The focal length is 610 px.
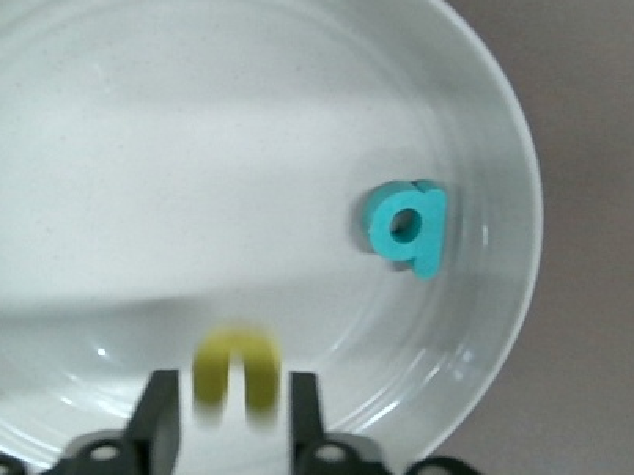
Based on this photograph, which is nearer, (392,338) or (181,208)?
(181,208)

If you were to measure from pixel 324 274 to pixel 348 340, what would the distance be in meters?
0.028

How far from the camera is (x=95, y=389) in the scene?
19.9 cm

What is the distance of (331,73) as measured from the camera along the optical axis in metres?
0.168

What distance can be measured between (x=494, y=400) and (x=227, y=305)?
11.6 centimetres

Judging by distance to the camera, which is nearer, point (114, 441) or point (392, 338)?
point (114, 441)

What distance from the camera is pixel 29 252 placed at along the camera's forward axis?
0.173 m

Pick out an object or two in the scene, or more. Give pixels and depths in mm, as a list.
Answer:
- beige plate [87, 123]: 160 mm

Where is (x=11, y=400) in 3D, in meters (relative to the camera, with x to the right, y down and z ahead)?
(-0.097, 0.052, 0.190)

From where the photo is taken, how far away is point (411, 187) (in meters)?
0.186

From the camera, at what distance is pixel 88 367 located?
0.195 meters

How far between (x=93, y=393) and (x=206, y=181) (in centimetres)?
8.2

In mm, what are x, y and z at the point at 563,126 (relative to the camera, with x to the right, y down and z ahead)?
(79, -36, 198)

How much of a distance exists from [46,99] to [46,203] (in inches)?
1.20

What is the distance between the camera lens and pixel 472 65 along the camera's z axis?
158 mm

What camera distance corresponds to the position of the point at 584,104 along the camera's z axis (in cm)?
19.6

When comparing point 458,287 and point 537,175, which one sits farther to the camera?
point 458,287

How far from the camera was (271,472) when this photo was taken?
0.222 metres
